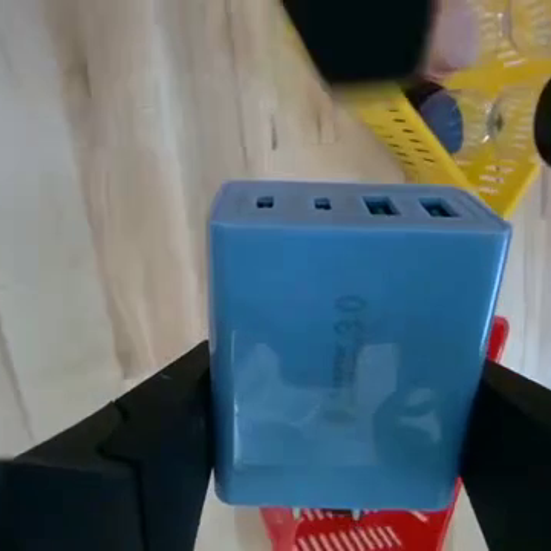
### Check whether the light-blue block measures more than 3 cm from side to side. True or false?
True.

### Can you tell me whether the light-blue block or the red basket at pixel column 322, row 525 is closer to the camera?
The light-blue block.

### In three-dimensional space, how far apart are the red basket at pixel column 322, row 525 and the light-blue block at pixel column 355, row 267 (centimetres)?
25.8 cm.

